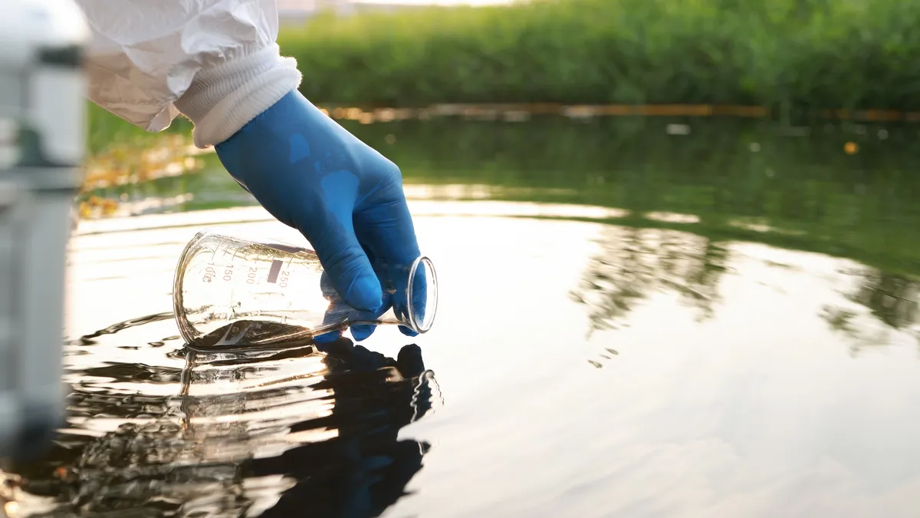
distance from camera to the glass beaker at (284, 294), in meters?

Around 0.801 m.

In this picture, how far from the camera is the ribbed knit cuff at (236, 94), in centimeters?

Around 75.8 cm.

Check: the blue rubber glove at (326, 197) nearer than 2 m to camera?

Yes.

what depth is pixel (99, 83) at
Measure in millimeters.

Around 754 mm.

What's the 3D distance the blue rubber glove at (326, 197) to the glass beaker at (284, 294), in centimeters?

Around 6.7 cm.

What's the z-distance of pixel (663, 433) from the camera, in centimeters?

Around 67.6 cm.

